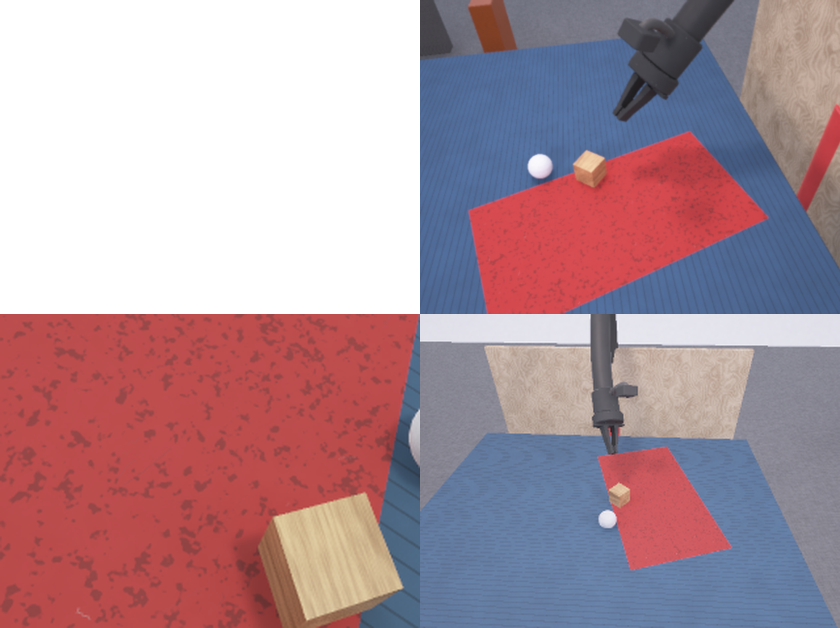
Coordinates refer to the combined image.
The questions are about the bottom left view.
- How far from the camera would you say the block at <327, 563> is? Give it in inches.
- ~9 inches
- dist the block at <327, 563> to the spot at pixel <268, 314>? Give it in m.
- ~0.15 metres
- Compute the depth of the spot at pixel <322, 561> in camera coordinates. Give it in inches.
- ~9 inches
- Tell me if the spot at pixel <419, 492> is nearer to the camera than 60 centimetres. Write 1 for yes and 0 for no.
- 1
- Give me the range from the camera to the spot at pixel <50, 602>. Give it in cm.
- ~25 centimetres
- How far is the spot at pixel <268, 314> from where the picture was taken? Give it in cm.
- ~32 centimetres
